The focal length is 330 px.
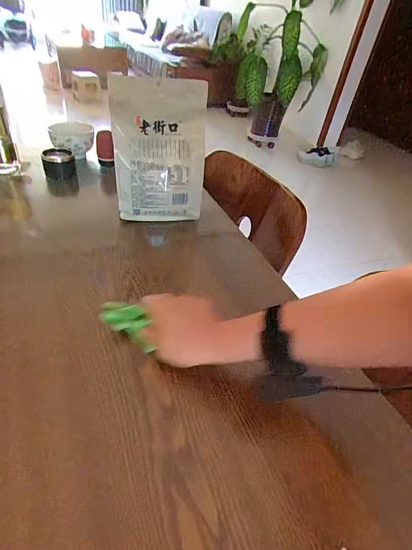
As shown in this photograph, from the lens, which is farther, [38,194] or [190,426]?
[38,194]

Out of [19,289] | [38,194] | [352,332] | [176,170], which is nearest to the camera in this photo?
[352,332]

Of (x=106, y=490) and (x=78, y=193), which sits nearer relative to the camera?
(x=106, y=490)

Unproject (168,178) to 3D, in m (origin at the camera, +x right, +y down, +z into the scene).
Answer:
(-0.071, -0.179, 0.644)

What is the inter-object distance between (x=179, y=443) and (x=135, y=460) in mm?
51

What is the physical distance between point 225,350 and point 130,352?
0.447 feet

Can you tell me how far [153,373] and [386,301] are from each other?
276mm

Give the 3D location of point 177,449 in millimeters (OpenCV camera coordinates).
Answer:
(-32, 194, 349)

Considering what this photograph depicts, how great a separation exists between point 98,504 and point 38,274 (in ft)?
2.74

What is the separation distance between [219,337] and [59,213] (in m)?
0.71

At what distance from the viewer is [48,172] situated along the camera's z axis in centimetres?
84.6

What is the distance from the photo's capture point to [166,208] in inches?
26.75

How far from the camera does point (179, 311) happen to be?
0.42m

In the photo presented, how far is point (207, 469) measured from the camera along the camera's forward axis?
1.106 feet

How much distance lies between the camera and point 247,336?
37.0 centimetres

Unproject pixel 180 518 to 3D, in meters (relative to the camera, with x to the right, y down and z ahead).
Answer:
(-0.024, 0.236, 0.298)

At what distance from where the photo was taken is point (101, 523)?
0.977 feet

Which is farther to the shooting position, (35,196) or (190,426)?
(35,196)

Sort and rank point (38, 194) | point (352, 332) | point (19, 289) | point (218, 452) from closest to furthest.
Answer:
point (352, 332)
point (218, 452)
point (38, 194)
point (19, 289)

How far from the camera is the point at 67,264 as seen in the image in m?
1.03

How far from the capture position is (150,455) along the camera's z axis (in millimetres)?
342

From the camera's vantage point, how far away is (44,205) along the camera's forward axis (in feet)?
2.91

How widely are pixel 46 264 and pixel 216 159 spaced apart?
592mm
